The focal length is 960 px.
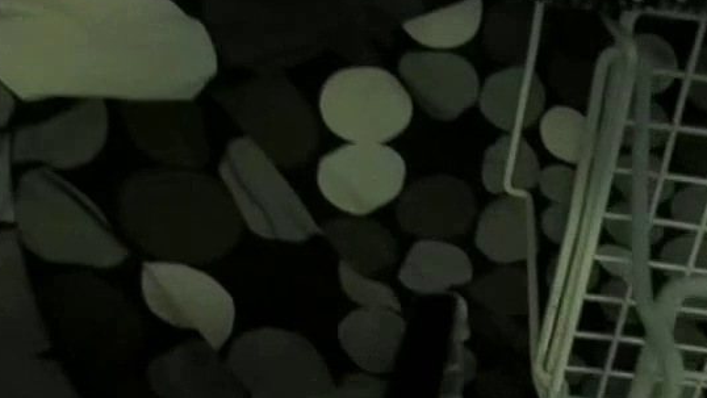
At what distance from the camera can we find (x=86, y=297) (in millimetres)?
756

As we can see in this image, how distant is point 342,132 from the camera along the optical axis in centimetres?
63.1

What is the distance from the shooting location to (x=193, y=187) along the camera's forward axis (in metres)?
0.69

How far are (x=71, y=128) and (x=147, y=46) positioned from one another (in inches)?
6.39

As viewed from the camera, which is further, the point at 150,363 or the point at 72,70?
the point at 150,363

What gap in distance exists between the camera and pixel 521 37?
0.59 m

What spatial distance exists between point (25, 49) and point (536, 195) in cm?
31.5

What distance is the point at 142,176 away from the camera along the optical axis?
0.69 metres

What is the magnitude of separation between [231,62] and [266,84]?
0.07m

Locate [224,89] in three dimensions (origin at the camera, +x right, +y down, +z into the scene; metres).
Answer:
(-0.079, -0.068, 0.636)

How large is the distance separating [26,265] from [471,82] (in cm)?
35.2

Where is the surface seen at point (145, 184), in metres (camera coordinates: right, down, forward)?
(-0.138, -0.009, 0.696)

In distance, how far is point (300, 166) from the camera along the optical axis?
655mm

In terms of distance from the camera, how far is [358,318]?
0.72 m

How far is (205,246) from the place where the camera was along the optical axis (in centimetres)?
71.5

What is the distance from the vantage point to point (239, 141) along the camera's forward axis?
657 millimetres

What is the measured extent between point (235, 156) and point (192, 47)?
0.13m

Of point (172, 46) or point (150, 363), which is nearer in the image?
point (172, 46)

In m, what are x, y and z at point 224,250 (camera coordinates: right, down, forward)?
(-0.089, 0.037, 0.713)

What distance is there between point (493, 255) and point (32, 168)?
320 millimetres
